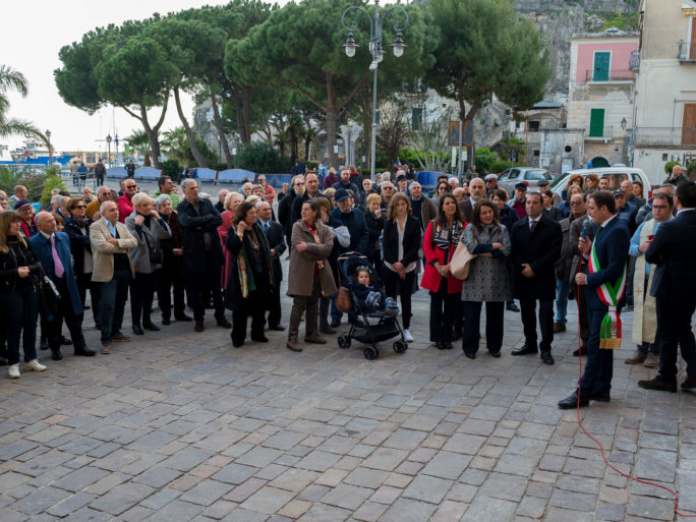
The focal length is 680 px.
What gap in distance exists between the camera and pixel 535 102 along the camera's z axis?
36.9m

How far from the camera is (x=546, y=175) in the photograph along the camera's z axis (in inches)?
1136

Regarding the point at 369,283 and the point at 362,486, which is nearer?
the point at 362,486

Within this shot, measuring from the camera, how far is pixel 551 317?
7.34 m

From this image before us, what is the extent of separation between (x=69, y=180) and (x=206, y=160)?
41.5ft

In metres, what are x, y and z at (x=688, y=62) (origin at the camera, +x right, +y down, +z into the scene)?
(17.07, -9.96, 34.64)

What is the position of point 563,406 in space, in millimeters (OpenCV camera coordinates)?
(1860, 1258, 5946)

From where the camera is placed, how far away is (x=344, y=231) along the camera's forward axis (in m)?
8.59

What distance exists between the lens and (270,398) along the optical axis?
6317 mm

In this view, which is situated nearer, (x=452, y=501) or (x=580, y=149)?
(x=452, y=501)

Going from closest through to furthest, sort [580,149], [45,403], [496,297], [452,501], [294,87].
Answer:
1. [452,501]
2. [45,403]
3. [496,297]
4. [294,87]
5. [580,149]

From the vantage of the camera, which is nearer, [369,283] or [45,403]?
[45,403]

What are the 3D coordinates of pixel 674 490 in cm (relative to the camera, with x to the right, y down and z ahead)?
(210, 148, 444)

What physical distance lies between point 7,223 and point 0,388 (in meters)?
1.62

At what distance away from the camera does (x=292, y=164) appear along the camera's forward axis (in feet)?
137

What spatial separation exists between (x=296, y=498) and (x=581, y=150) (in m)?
48.4

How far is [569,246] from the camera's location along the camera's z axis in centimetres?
826

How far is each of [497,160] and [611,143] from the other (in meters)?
7.92

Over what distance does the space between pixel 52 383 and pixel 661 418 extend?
5.66 metres

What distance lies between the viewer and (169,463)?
4941mm

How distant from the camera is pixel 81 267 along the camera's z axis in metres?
8.52

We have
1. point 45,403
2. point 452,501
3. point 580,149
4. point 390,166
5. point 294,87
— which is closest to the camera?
point 452,501

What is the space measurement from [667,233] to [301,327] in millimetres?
4756
